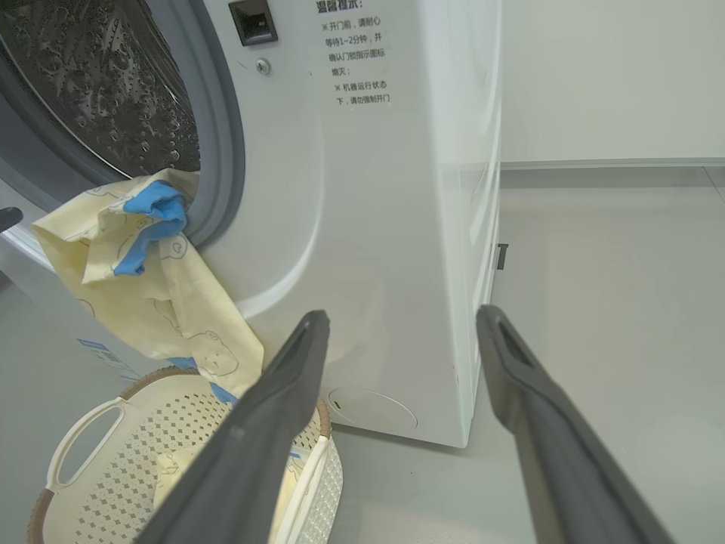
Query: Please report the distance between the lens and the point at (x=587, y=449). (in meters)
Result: Roughly 0.057 m from the viewpoint.
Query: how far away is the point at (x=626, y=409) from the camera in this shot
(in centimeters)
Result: Around 44.9 cm.
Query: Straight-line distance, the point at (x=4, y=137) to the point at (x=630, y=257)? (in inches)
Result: 35.0 in or so.
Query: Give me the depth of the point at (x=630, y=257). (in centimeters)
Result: About 63.2 cm.
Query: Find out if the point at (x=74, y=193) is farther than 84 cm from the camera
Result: No.
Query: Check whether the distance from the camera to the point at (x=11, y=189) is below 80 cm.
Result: Yes.
